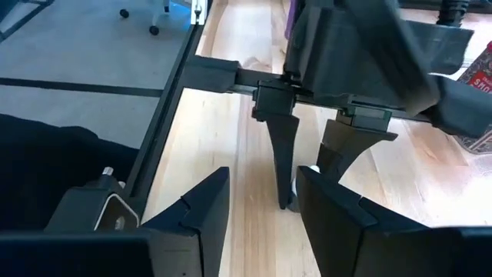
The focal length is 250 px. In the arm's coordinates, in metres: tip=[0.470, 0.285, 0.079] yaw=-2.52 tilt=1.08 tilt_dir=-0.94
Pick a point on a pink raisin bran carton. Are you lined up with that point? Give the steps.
Pink raisin bran carton: pixel (477, 75)
Spot straight below the gripper: (262, 244)
Offset right in the picture ≈ 0.194 m
Offset up in the picture ≈ 0.128 m
Picture right, in the arm's axes = (cos(yaw), sin(yaw)) = (cos(-2.52), sin(-2.52)) = (-0.813, -0.582)
Picture up, in the arm's axes = (-sin(yaw), cos(yaw)) = (0.582, -0.813)
Move = offset right × picture right + offset up × picture up = 0.194 × (-0.813, -0.582) + 0.128 × (0.582, -0.813) = (-0.083, -0.217) m
Target = tip + move = (0.470, 0.285) + (-0.083, -0.217) = (0.387, 0.068) m
Distance to move = √((-0.083)² + (-0.217)²) = 0.232 m
Lined up (within 0.02 m)? 0.232 ≥ 0.02, so no
